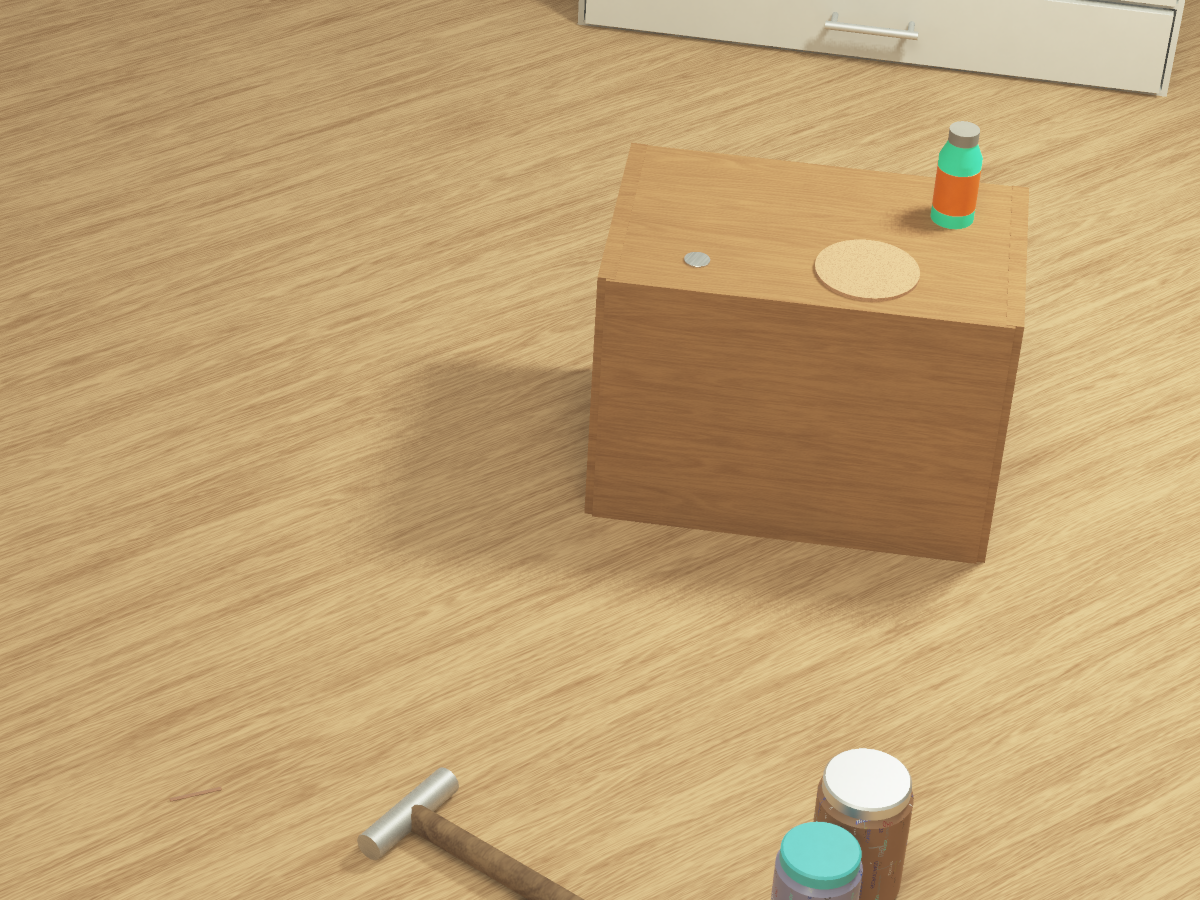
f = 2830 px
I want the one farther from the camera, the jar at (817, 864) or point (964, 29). point (964, 29)
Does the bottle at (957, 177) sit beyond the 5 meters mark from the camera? No
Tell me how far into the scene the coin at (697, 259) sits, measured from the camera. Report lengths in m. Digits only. 2.76
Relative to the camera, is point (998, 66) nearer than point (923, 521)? No
